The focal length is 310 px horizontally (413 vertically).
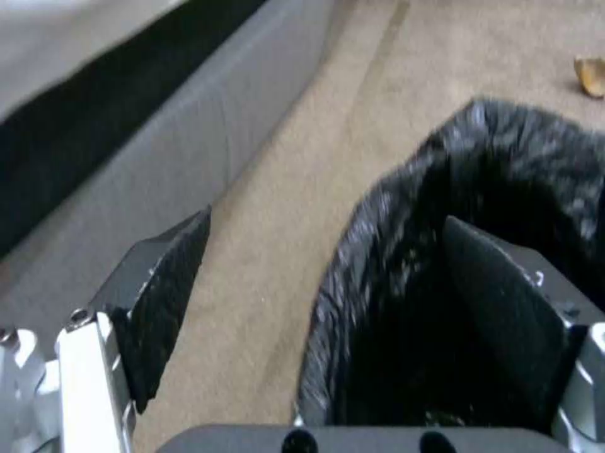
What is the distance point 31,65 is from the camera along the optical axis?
0.782ft

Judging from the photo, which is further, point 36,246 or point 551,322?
point 36,246

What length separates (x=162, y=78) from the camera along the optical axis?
15.17 inches

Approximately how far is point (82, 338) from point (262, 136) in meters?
0.582

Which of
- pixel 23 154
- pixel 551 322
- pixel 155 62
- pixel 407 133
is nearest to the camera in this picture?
pixel 551 322

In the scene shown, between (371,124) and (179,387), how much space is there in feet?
1.714

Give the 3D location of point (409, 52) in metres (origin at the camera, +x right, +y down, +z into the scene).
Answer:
(0.295, -0.356, 0.837)

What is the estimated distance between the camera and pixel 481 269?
0.108 metres

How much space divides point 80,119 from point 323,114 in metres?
0.488

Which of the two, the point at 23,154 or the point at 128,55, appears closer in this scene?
the point at 23,154

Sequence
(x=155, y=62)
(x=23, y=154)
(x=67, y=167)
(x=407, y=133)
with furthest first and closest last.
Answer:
(x=407, y=133)
(x=155, y=62)
(x=67, y=167)
(x=23, y=154)

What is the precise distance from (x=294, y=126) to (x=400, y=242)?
0.528m

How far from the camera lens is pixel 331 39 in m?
0.906

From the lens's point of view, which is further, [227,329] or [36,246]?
[227,329]

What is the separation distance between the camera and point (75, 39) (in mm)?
263

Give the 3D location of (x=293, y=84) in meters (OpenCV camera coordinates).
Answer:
(-0.018, -0.246, 0.711)

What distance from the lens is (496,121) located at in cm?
17.5

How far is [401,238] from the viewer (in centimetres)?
17.8

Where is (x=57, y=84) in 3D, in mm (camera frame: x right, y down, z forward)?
(-221, -96, 275)

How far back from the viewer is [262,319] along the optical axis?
430 millimetres

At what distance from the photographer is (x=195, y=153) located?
1.524ft

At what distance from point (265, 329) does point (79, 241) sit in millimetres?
232

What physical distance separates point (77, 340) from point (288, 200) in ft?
1.581
